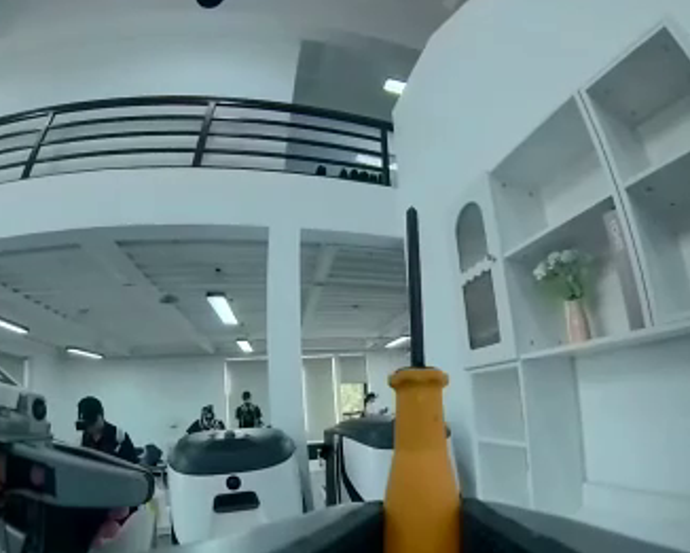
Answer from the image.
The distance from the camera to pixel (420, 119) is 7.2 ft.
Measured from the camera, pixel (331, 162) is 8.7 ft away.
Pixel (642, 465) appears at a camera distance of 1.7 ft.
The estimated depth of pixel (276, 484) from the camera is 3.4 ft.
